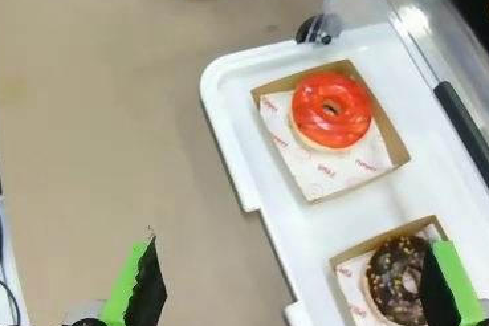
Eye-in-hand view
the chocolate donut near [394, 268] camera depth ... 43.7 centimeters
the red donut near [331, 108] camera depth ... 53.6 centimeters
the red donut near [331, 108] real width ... 8.6 centimeters
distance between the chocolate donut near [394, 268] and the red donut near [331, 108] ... 19.1 centimeters
